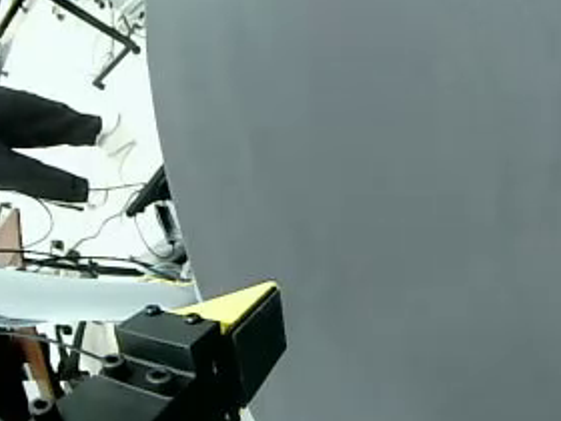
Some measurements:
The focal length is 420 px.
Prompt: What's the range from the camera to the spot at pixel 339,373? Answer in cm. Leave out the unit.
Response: 40.9

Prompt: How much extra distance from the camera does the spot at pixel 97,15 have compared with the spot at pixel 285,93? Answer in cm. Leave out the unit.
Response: 173.3

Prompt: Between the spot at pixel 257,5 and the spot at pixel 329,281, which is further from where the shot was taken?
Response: spot at pixel 257,5

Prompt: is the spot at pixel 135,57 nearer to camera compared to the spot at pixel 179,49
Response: nope

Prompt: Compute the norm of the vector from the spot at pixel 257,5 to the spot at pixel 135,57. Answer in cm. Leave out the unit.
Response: 169.3

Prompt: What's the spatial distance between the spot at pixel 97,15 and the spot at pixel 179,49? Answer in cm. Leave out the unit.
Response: 208.5

